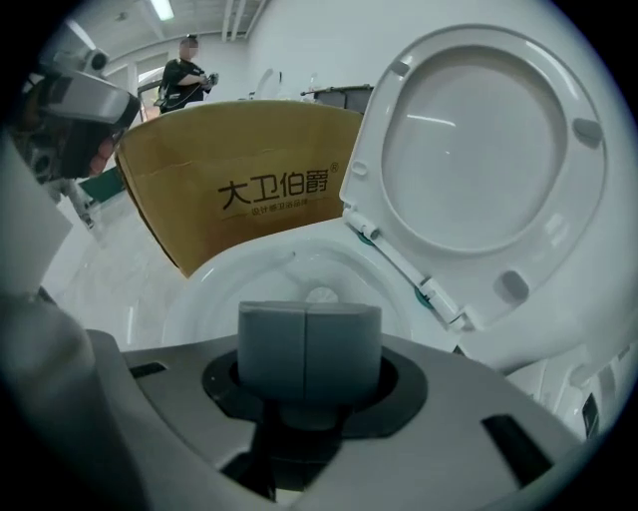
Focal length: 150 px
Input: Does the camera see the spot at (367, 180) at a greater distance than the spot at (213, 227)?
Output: No.
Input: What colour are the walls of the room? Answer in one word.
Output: White
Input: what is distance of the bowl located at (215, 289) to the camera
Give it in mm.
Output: 227
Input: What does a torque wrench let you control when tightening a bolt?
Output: How much turning force is applied
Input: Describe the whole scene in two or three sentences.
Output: A grey gripper is held over a white toilet, with a brown cardboard box bearing Chinese lettering standing behind it. In the background, a person in dark clothes stands in a bright white room holding something in their hands. The view is rounded and dark at the corners, as if through a fisheye lens.
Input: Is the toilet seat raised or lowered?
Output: It is raised.
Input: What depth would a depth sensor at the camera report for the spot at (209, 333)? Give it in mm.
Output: 195
